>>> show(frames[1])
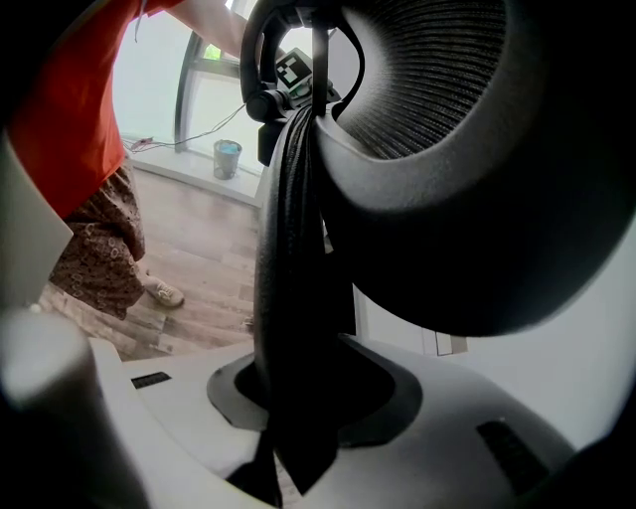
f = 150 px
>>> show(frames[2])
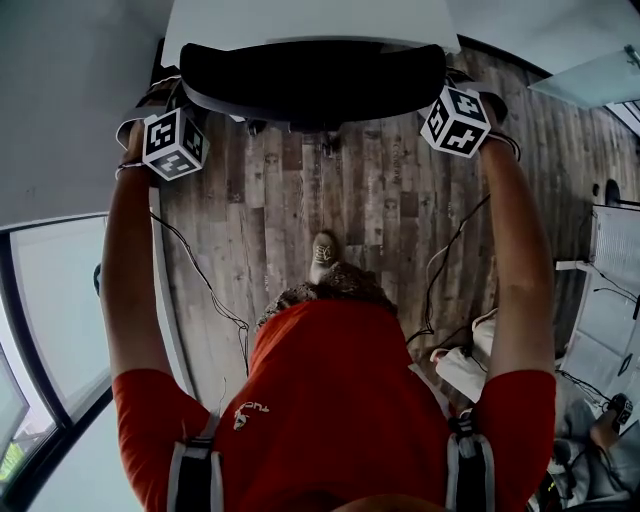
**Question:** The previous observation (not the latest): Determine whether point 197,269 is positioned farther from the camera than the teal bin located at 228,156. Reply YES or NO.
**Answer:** NO

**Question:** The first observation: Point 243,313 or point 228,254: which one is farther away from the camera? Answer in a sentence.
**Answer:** Point 228,254 is deeper.

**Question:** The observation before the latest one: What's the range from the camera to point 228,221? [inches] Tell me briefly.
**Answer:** About 43.4 inches from the camera.

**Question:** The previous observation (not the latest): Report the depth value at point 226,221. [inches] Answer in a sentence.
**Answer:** That's 42.9 inches.

